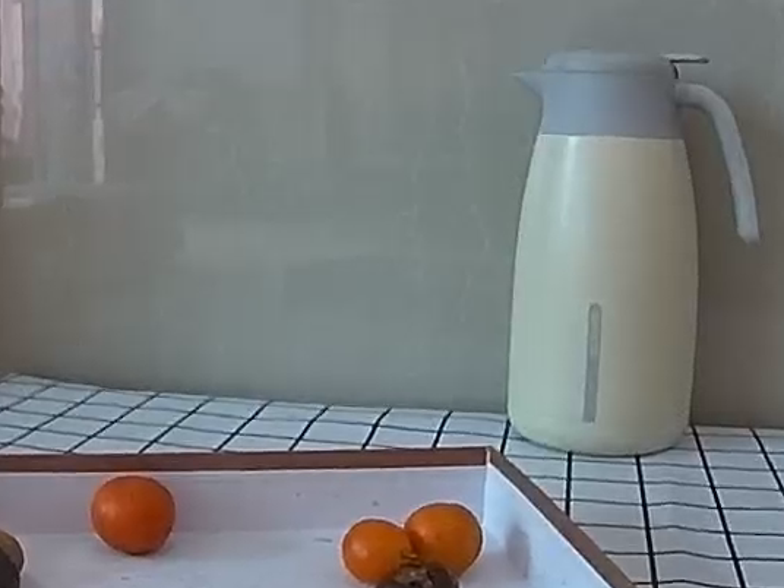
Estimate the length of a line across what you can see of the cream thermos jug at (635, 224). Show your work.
Actual span ≈ 27.1 cm
Opposite edges: (628, 453), (641, 55)
Span in pixels = √((641 - 628)² + (453 - 55)²) = 398 px
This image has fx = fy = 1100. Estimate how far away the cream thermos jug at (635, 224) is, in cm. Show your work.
Depth = focal length × actual span / span in pixels = 1100 × 27.1 / 398 = 74.9 cm
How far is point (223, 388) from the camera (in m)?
0.926
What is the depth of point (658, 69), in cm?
69.4
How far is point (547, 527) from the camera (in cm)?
50.8
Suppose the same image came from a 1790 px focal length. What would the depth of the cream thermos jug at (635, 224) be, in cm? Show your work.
Depth = focal length × actual span / span in pixels = 1790 × 27.1 / 398 = 121.9 cm
